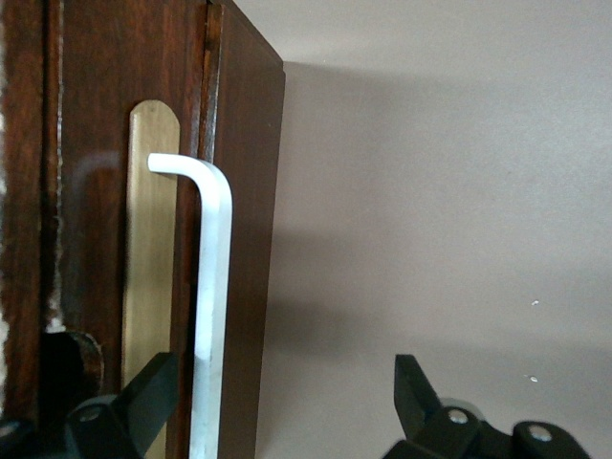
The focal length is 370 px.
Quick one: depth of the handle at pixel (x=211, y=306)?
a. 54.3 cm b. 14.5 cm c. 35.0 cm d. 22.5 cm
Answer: b
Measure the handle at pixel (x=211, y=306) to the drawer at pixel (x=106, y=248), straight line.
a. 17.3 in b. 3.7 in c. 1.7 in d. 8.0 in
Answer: c
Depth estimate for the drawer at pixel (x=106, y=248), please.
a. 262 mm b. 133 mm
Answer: b
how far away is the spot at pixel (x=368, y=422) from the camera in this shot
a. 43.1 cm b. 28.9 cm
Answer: b
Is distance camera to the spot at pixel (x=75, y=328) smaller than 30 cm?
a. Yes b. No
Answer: a
